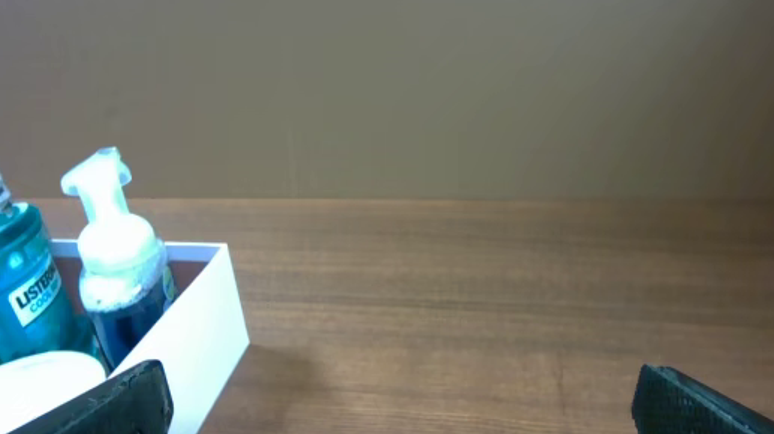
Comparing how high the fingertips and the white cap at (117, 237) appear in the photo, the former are lower.
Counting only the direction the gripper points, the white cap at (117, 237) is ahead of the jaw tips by 0.187m.
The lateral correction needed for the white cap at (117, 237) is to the left.
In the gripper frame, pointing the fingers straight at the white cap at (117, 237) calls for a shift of 0.182m to the left and 0.067m down.
